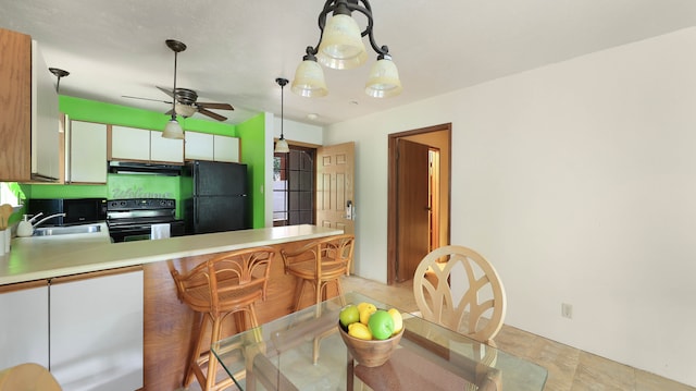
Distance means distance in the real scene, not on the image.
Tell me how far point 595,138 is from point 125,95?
4.62 metres

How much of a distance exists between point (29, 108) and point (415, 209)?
3762 millimetres

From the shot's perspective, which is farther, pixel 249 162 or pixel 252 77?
pixel 249 162

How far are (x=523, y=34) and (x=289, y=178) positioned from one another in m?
3.54

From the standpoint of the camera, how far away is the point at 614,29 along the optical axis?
1.81 meters

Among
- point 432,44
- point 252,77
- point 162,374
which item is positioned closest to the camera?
point 162,374

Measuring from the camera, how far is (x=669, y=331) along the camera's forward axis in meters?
1.85

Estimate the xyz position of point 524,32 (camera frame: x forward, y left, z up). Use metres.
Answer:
(1.85, -1.20, 1.11)

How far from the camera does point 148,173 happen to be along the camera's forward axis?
3.56 m

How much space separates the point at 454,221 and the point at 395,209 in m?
0.90

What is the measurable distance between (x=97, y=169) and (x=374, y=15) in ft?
11.9

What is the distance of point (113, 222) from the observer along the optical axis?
3383mm

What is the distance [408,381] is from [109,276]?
61.4 inches

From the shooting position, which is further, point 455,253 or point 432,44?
point 432,44

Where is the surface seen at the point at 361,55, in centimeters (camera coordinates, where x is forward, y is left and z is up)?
(110, -5, 57)

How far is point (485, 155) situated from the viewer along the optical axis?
2.70 meters

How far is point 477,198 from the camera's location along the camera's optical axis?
108 inches

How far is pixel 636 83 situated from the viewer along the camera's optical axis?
6.43ft

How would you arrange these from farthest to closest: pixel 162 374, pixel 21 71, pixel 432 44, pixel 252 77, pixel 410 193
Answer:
pixel 410 193 → pixel 252 77 → pixel 432 44 → pixel 162 374 → pixel 21 71

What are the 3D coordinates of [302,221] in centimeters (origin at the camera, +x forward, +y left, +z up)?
(470, 78, -45)

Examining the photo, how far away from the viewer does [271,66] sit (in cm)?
239

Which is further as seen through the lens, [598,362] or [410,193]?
[410,193]

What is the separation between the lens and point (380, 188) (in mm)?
3748
